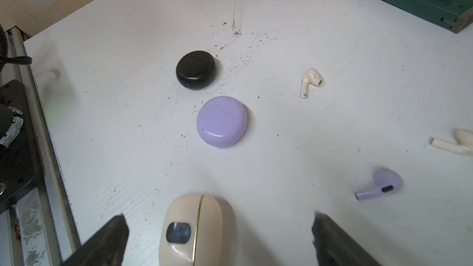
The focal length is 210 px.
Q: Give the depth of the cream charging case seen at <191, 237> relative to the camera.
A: about 141 mm
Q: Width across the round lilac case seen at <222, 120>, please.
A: about 49 mm
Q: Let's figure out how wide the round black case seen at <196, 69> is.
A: about 48 mm
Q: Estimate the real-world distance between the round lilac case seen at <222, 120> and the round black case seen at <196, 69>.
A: about 76 mm
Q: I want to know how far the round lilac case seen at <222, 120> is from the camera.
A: about 194 mm
